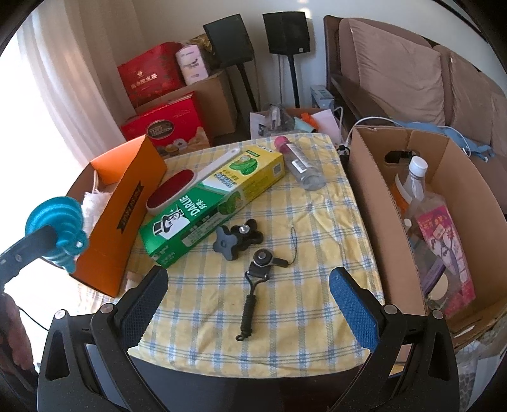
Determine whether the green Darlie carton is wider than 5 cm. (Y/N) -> Y
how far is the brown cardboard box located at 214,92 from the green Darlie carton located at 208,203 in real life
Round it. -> 59 cm
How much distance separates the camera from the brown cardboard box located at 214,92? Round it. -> 63 cm
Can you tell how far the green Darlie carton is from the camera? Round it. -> 25 cm
